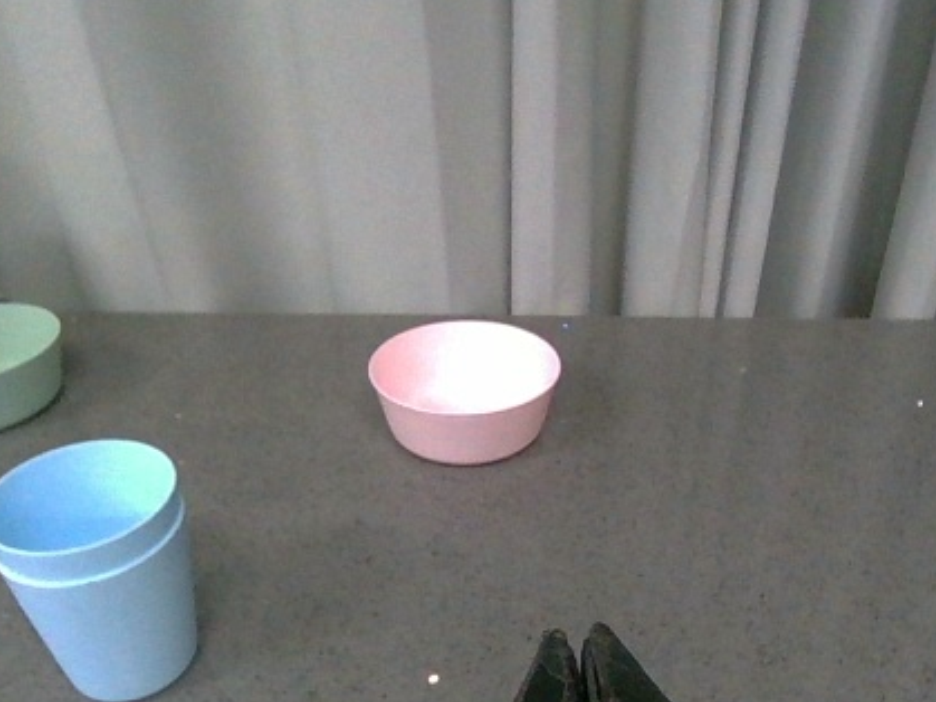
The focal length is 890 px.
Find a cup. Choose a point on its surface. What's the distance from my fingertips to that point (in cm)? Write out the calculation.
Where the fingertips would meet: pixel (573, 651), depth ≈ 10.0 cm
Cup: pixel (83, 524), depth ≈ 40.4 cm
Forward = object depth - fingertip depth = 40.4 - 10.0 = 30.4 cm
Right of the fingertips ≈ -19.9 cm
Down from the fingertips ≈ 1.1 cm
Total distance = sqrt(forward^2 + right^2 + down^2) = sqrt(30.4^2 + (-19.9)^2 + 1.1^2) = 36.4 cm
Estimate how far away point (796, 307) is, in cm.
74.5
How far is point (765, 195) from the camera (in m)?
0.658
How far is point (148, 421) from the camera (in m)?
0.602
